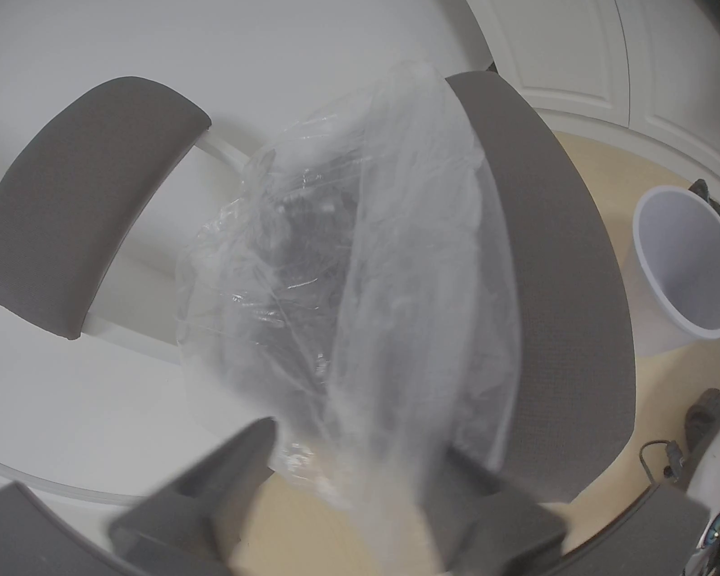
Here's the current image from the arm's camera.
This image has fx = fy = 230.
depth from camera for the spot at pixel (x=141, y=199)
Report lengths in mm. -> 210 millimeters
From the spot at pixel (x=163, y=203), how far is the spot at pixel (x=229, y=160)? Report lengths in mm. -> 209 millimeters
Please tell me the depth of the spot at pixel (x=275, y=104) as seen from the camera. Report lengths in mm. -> 442 millimeters
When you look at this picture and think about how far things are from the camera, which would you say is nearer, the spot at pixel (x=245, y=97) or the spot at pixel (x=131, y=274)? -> the spot at pixel (x=131, y=274)
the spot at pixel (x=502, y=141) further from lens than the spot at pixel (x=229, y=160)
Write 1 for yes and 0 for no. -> 0
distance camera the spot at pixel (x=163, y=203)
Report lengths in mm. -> 389 millimeters
